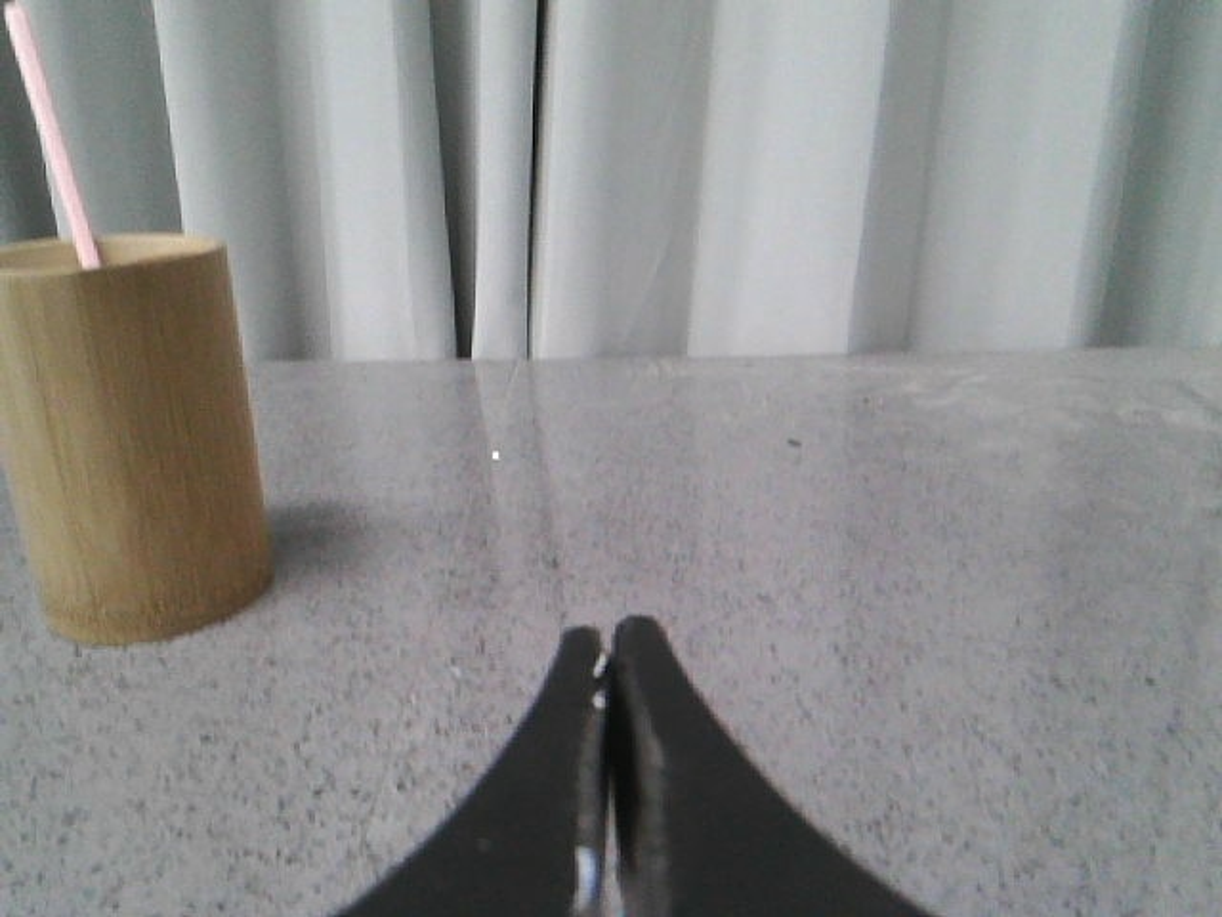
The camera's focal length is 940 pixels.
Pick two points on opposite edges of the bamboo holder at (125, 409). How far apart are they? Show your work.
True size: about 14.4 cm
Opposite edges: (101, 250), (154, 638)
Apparent size = sqrt((154 - 101)^2 + (638 - 250)^2) = 392 px
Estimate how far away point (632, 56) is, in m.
0.64
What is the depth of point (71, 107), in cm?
64.6
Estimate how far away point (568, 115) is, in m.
0.63
